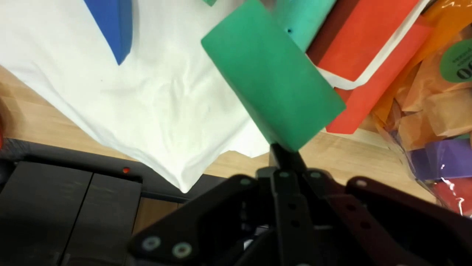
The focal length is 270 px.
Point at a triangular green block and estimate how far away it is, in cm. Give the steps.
Position in the image: (273, 73)
Opposite edges: (222, 20), (316, 134)
Span in pixels = sqrt((316 - 222)**2 + (134 - 20)**2) = 148 px
True span ~ 7.7 cm
Depth = focal length * true span / span in pixels = 270 * 7.7 / 148 = 14.0 cm
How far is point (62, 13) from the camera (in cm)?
23.4
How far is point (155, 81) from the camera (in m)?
0.283
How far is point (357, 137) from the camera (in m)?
0.408
